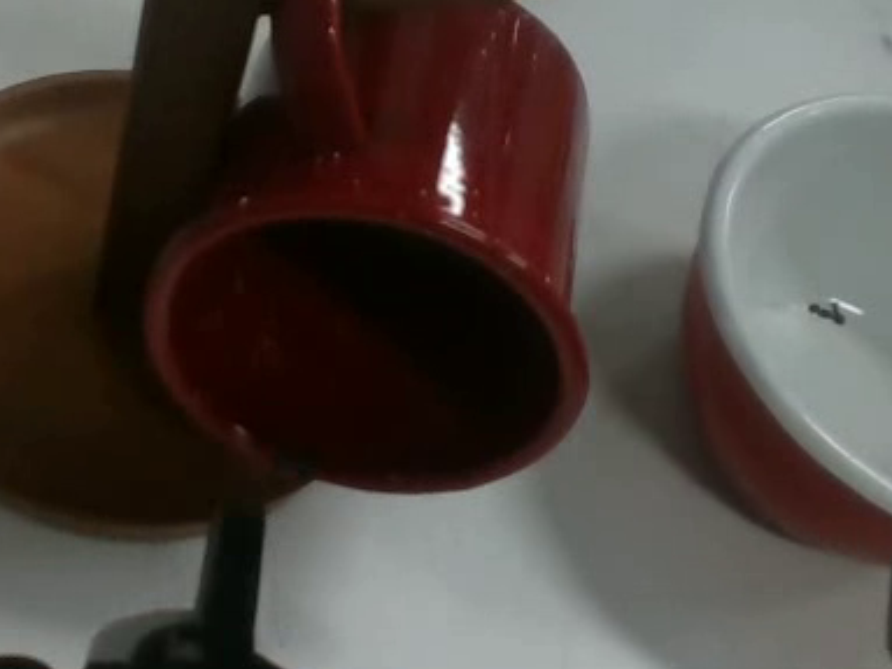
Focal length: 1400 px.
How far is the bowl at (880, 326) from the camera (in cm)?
41.4
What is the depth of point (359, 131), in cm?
28.7
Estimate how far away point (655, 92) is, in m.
0.509
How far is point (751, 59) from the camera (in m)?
0.529
